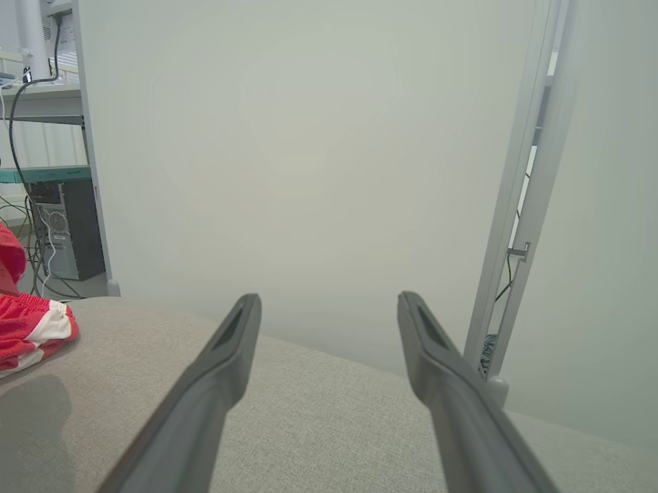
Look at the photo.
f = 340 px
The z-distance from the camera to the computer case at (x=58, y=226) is 47.2 inches.
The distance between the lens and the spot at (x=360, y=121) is 24.1 inches.
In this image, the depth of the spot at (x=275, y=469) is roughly 10.0 inches.
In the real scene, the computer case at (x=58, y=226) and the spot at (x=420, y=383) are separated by 59.4 inches, point to point.
